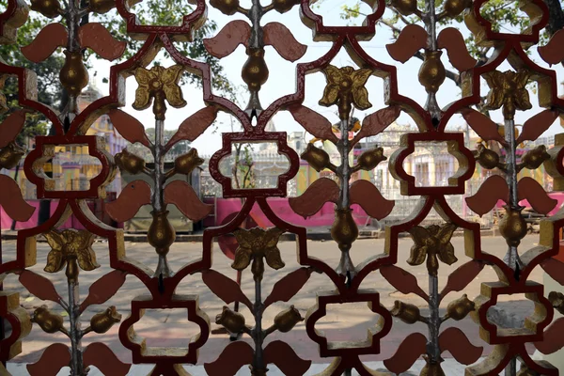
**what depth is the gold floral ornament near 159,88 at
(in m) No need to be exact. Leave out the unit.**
1.02

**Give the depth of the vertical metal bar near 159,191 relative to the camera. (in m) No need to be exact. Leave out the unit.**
1.02

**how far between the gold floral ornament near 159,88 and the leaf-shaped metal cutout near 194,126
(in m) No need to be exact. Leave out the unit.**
0.07

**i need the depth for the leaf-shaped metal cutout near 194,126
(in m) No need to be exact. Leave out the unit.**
1.02

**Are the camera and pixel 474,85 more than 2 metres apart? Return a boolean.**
False

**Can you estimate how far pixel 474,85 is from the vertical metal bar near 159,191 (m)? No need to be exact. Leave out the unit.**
0.49

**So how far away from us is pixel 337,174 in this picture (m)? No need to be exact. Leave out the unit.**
1.05

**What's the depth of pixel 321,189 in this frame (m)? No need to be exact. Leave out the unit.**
1.03

